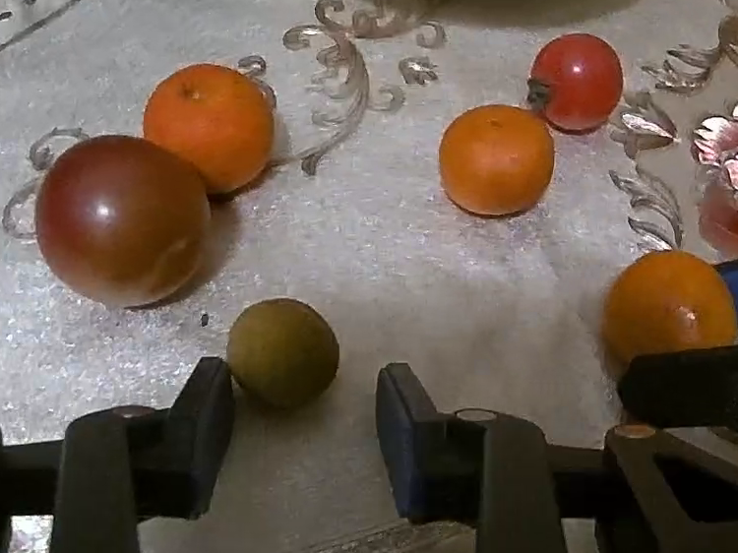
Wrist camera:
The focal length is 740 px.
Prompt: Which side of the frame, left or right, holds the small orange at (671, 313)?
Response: Right

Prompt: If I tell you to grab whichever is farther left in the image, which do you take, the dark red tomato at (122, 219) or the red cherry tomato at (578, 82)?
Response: The dark red tomato

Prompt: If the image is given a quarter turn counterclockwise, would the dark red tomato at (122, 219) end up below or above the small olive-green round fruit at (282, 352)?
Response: Below

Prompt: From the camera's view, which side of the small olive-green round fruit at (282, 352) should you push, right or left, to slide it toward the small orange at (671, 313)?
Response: Left

